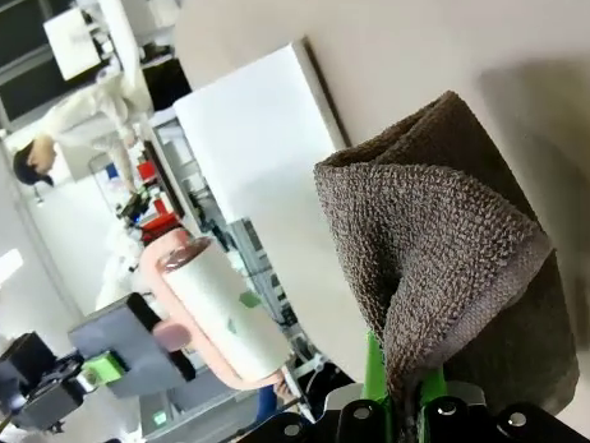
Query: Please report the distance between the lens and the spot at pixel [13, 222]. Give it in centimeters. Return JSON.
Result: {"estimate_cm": 454}
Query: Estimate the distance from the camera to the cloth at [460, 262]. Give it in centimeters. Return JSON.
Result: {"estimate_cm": 11}
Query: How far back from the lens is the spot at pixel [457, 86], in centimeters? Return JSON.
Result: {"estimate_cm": 20}
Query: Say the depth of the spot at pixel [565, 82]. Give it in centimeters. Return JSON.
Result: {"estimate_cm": 15}
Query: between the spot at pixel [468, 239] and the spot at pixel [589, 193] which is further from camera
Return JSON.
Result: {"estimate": "spot at pixel [589, 193]"}
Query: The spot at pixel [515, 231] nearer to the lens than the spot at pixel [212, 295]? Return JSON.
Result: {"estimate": true}
